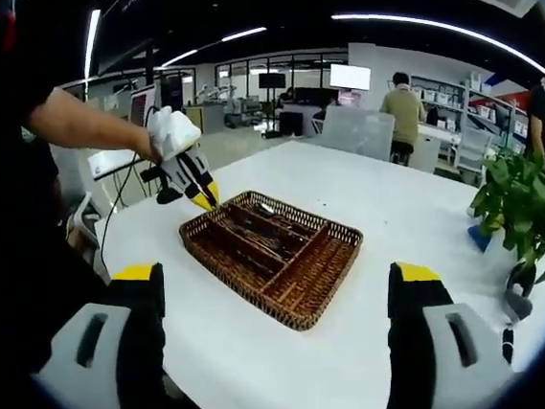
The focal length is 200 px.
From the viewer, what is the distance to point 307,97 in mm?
4331

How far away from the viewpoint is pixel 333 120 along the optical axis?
1159mm

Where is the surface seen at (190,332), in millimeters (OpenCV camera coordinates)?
(-135, 221, 271)

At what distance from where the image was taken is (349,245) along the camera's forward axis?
450 millimetres

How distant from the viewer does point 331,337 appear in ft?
0.881

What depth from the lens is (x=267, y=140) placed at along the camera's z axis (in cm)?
423.9

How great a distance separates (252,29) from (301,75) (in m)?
2.081

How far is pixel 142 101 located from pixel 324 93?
4.472m

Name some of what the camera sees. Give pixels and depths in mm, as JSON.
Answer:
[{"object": "white tabletop", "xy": [405, 207], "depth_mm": 586}]

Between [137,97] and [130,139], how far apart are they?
58.9 centimetres

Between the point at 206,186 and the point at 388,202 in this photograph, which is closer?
the point at 206,186

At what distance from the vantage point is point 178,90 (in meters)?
5.231

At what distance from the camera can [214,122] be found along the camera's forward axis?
4.911 meters

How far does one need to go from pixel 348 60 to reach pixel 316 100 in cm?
183.9

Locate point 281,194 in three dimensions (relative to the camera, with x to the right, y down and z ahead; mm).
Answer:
(29, -32, 683)

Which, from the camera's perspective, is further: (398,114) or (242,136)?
(242,136)

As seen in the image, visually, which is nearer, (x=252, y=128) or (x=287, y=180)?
(x=287, y=180)

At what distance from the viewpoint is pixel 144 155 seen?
0.971 feet
